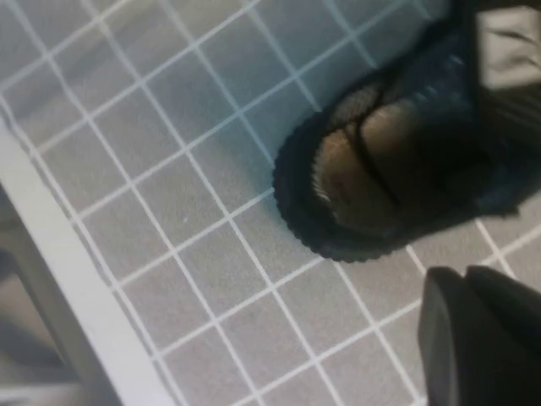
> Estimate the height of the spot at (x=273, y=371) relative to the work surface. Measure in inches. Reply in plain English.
Measured up from the work surface, the spot at (x=273, y=371) is at 0.0 inches.
